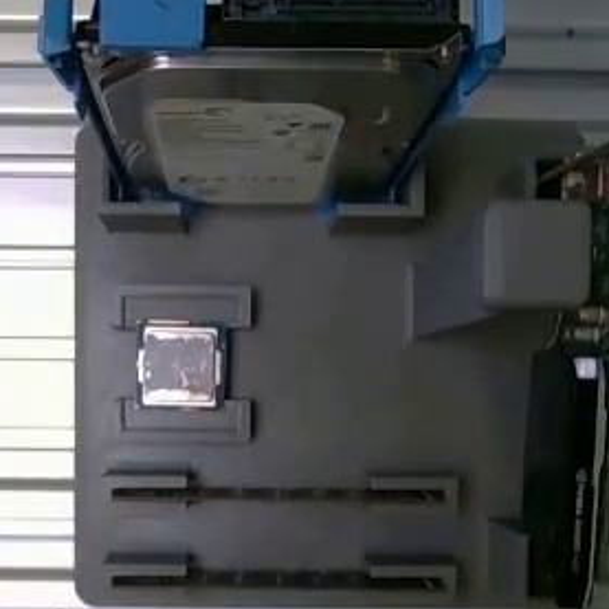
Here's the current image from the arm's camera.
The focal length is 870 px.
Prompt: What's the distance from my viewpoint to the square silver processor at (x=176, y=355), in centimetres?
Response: Seen from the camera, the square silver processor at (x=176, y=355) lies at a depth of 35.8 centimeters.

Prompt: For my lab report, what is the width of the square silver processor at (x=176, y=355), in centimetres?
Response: The square silver processor at (x=176, y=355) is roughly 3.5 centimeters across.

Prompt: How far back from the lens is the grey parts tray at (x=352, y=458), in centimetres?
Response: The camera's distance to the grey parts tray at (x=352, y=458) comes out to 37.0 centimeters.

